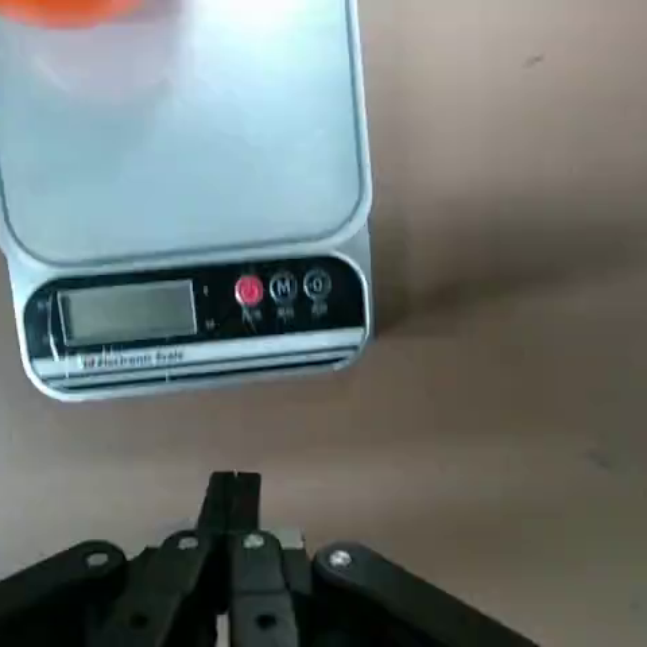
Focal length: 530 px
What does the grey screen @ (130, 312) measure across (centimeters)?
2.4 cm.
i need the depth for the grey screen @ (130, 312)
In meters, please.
0.217 m.
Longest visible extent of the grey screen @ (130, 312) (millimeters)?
54 mm.
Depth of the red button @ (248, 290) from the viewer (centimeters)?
22.1 cm.
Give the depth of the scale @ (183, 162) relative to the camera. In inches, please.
7.7 in.
